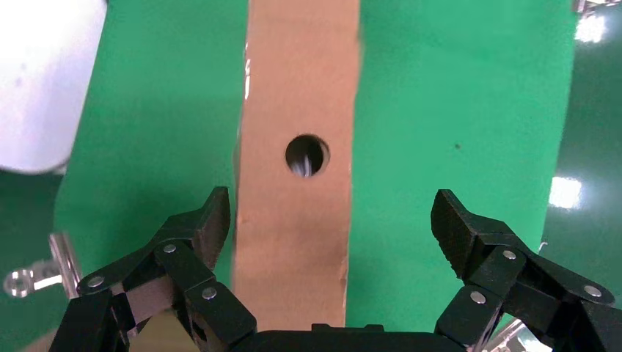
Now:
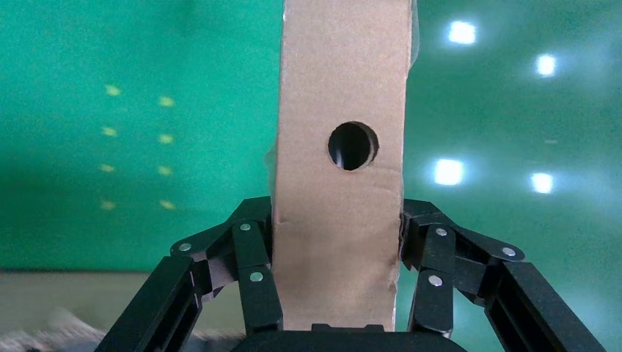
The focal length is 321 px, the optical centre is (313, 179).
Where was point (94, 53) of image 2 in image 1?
[228, 59]
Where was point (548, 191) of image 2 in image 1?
out of view
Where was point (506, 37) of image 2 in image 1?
out of view
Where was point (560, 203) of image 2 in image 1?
out of view
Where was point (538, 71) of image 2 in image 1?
out of view
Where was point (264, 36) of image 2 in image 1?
[422, 33]
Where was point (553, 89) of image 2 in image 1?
out of view
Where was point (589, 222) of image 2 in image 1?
out of view
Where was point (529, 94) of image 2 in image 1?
out of view
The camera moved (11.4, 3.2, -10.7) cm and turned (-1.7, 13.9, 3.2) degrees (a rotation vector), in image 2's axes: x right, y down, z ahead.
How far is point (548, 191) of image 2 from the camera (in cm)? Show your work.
Same point in image 1: out of view, so can't triangulate
Depth ≈ 73.0 cm
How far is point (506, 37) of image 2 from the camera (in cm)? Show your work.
Same point in image 1: out of view, so can't triangulate
Depth ≈ 70.4 cm
